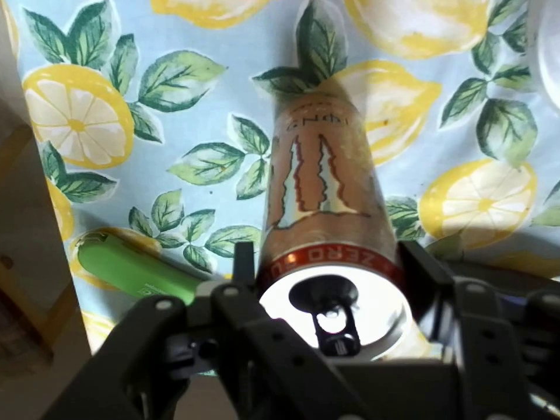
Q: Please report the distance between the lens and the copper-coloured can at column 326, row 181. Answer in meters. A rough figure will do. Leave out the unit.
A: 0.17
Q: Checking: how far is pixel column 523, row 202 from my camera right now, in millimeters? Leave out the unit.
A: 301
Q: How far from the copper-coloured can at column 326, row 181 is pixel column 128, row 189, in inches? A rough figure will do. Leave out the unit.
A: 7
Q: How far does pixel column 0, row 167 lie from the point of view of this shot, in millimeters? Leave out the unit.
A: 987
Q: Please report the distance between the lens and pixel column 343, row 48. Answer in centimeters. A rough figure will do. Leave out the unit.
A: 25
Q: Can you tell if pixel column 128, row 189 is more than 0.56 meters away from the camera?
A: no
